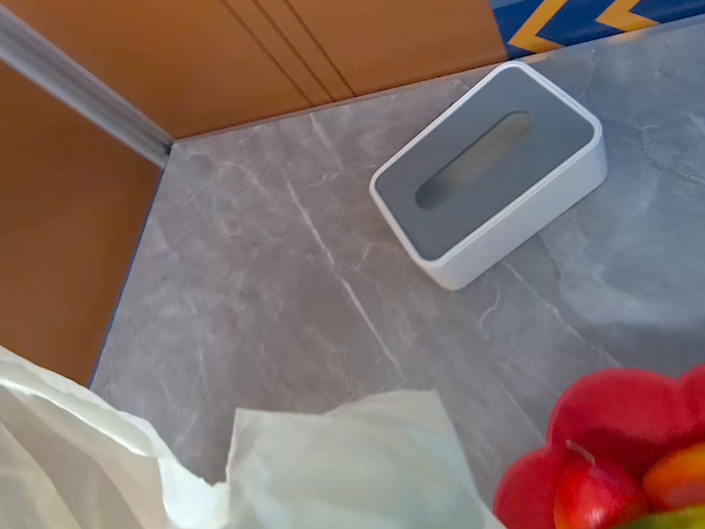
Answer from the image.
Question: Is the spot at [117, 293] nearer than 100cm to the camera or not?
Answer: Yep.

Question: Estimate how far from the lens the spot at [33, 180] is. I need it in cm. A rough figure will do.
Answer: Approximately 67cm.

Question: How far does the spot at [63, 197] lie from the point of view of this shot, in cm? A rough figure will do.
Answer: Approximately 71cm.

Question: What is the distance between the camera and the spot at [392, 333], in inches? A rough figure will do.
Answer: About 19in.

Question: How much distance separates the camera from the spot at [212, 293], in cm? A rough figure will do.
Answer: 63cm, roughly.

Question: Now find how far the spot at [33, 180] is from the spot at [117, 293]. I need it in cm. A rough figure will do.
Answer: Best guess: 22cm.

